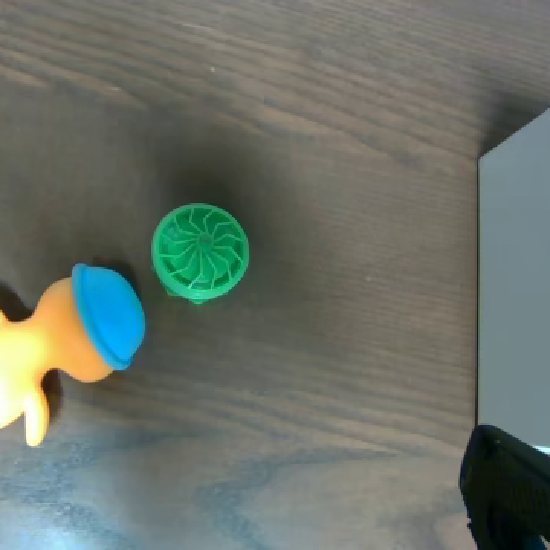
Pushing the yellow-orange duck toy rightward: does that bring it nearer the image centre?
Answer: Yes.
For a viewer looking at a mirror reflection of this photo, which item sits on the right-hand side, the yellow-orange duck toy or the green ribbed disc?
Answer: The yellow-orange duck toy.
